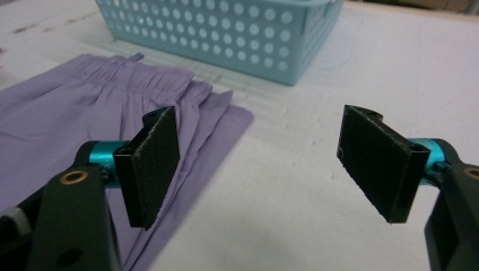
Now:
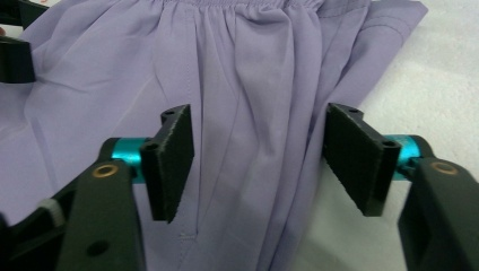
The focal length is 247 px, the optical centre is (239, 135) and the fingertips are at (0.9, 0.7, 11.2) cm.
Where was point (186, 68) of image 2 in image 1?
[112, 131]
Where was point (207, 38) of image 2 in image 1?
[128, 113]
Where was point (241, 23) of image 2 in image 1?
[151, 106]
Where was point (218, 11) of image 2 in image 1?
[139, 97]
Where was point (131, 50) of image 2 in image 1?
[72, 115]
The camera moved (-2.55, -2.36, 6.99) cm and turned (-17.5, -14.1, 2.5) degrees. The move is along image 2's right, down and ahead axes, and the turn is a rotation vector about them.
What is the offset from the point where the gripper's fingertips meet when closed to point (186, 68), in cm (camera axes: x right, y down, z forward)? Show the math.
In image 1: (112, 131)
Lens distortion: small, but the point shifts too little to triangulate reliably
Estimated depth ≈ 11.7 cm
Right of the camera = (x - centre x) · depth / focal length = (186 - 239) · 11.7 / 247 = -2.5 cm
Down from the camera = (y - centre y) · depth / focal length = (68 - 135) · 11.7 / 247 = -3.2 cm
From the fingertips = (right, down, depth) - fingertips = (-2.5, -3.2, 11.7) - (0.9, 0.7, 11.2) = (-3.4, -3.9, 0.5) cm
Between the fingers? no
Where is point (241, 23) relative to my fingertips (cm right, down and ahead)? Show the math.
In image 1: (151, 106)
Lens distortion: small
With the camera's turn undone = (151, 106) rotated by (17.5, 14.1, -2.5) degrees = (208, 31)
Shift in x = 208 - 241 = -33 px
Pixels from centre = 208 - 239 = -31 px
Depth = (focal length · move right - pixels from centre · move ahead) / shift = (247 · (-2.55) - (-31) · 6.99) / (-33) = (-629.85 - (-216.69)) / (-33) = -413.16 / (-33) = 12.5 cm
Right of the camera = (x - centre x) · depth / focal length = (241 - 239) · 12.5 / 247 = 0.1 cm
Down from the camera = (y - centre y) · depth / focal length = (23 - 135) · 12.5 / 247 = -5.7 cm
From the fingertips = (right, down, depth) - fingertips = (0.1, -5.7, 12.5) - (0.9, 0.7, 11.2) = (-0.8, -6.4, 1.3) cm
Between the fingers? no
